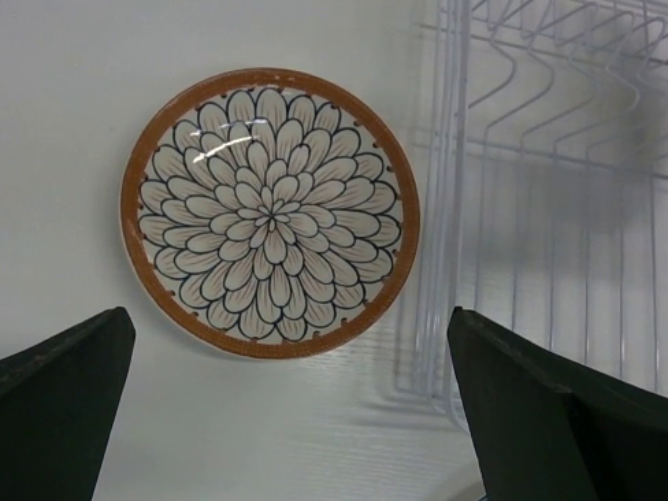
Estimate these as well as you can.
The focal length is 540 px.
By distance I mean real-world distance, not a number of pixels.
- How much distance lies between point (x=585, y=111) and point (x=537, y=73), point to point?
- about 5.4 cm
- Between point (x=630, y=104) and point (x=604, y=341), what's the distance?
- about 21.6 cm
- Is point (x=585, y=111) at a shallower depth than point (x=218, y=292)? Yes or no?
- no
